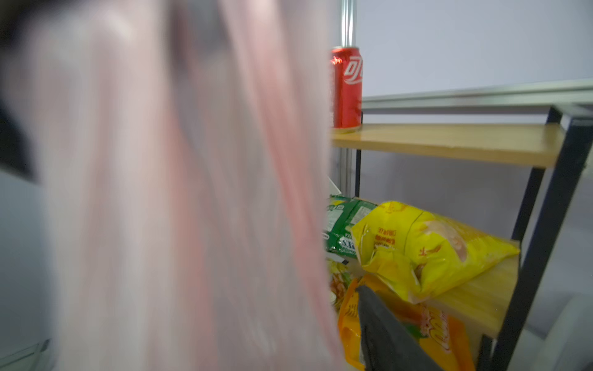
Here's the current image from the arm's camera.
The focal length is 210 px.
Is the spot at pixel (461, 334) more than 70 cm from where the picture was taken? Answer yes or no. no
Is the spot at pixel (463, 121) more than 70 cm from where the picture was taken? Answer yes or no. no
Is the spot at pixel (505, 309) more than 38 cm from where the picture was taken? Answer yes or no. no
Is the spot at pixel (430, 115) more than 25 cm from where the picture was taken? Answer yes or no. yes
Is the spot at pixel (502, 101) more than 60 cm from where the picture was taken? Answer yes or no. no
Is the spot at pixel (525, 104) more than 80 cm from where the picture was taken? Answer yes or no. no
